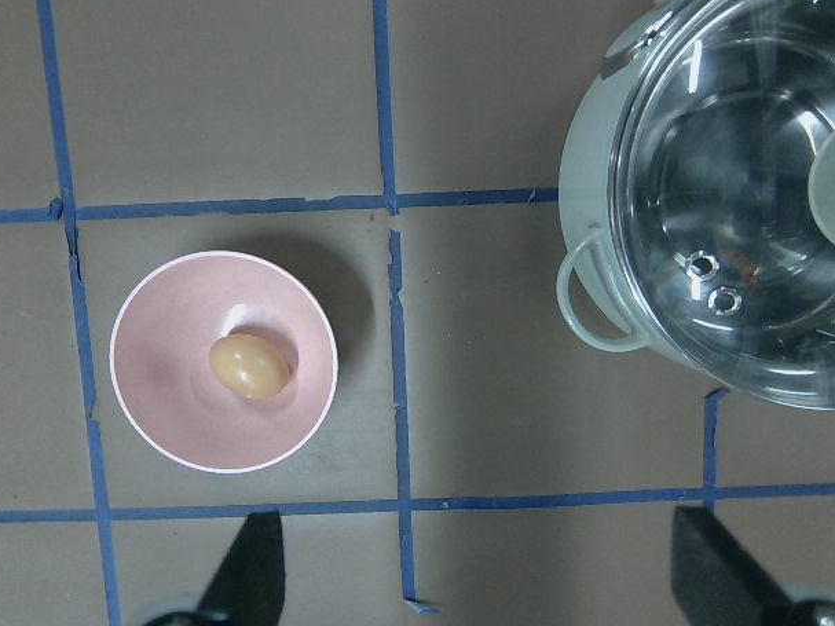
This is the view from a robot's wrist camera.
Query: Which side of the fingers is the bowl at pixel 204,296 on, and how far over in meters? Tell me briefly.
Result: Just about 0.175 m left.
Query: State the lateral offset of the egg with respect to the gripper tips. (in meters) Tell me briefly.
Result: 0.139 m left or so.
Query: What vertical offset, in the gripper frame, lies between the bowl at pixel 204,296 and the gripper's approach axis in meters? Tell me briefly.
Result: Should be 0.024 m up.
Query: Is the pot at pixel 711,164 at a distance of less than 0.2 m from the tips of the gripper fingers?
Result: No
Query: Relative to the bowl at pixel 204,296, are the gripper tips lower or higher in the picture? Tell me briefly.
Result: In the picture, the gripper tips appear lower than the bowl at pixel 204,296.
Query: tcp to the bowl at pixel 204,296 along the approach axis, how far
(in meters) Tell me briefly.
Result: 0.310 m forward.
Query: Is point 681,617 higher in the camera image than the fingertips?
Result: No.
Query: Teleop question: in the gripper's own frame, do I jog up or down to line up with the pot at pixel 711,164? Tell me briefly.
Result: You'd move up.
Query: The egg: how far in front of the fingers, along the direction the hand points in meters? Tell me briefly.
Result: About 0.287 m along the axis.
